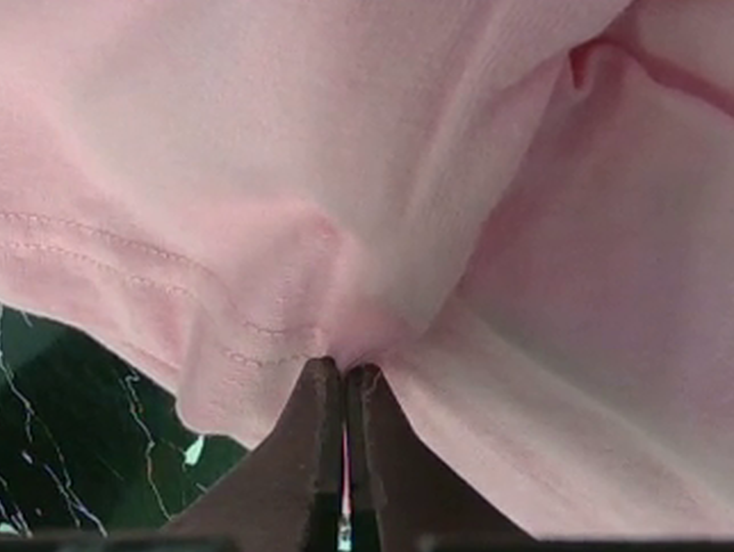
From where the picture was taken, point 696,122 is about 10.6 cm away.
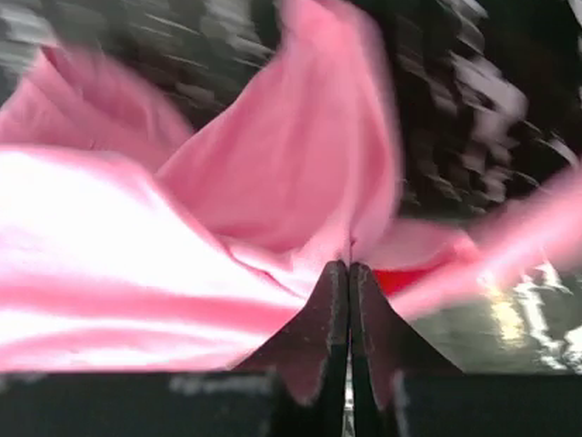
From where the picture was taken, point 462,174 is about 28.6 cm away.
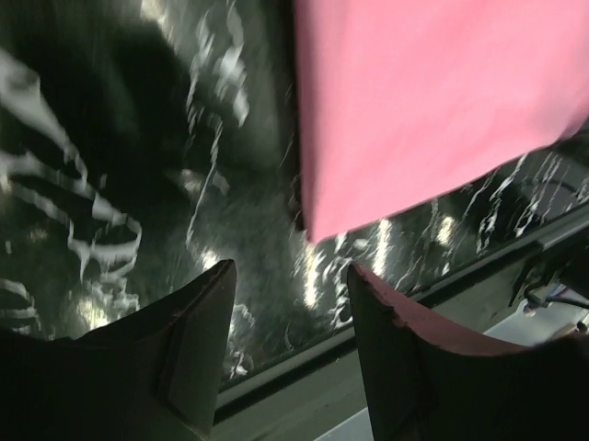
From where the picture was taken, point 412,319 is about 8.7 cm away.
